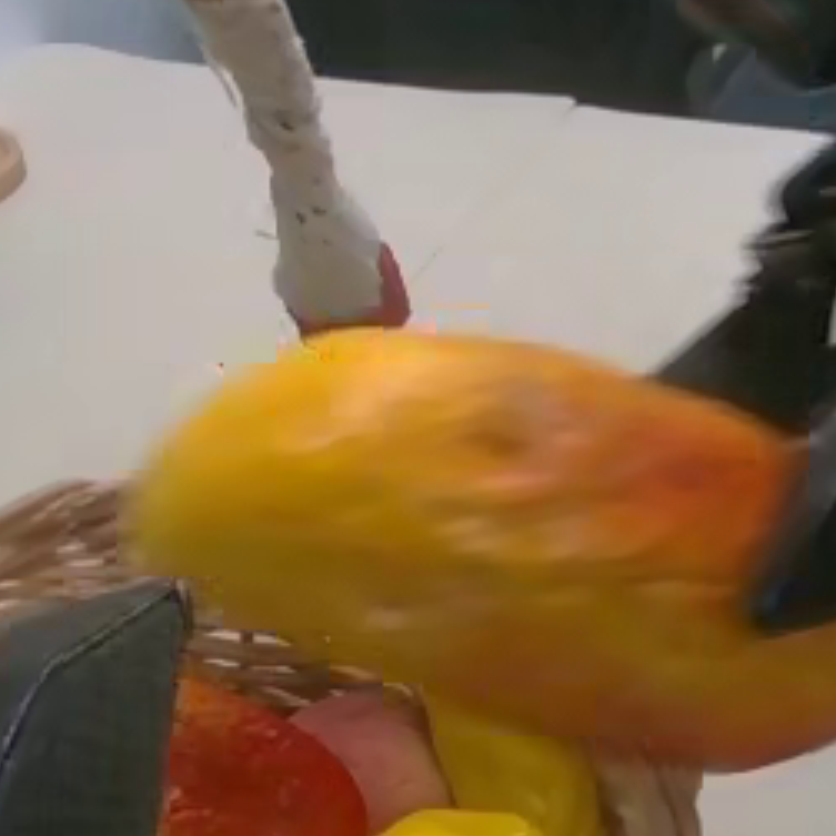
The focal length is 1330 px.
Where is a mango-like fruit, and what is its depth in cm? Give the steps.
Location: (524, 531)
Edges: (472, 704), (587, 360)
Span in the image = sqrt((587 - 472)^2 + (704 - 360)^2) = 363 px
True span ≈ 4.5 cm
Depth = focal length * true span / span in the image = 1330 * 4.5 / 363 = 16.5 cm
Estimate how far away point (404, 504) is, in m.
0.152
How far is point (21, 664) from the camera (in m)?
0.077
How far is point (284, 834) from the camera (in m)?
0.285
